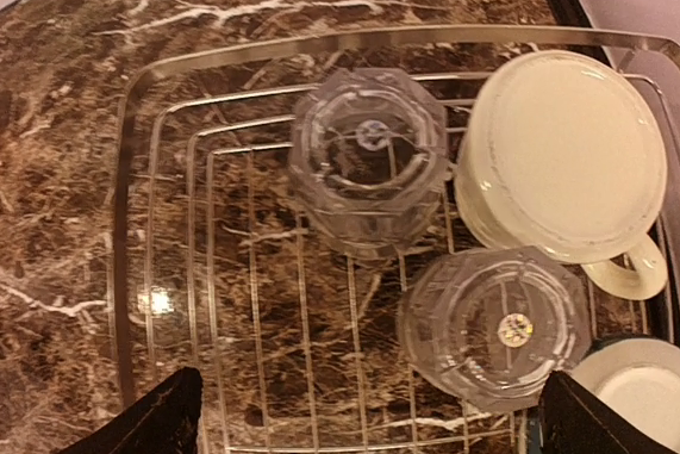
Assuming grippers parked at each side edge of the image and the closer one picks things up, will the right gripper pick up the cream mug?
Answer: yes
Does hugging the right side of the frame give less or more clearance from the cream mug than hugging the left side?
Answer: less
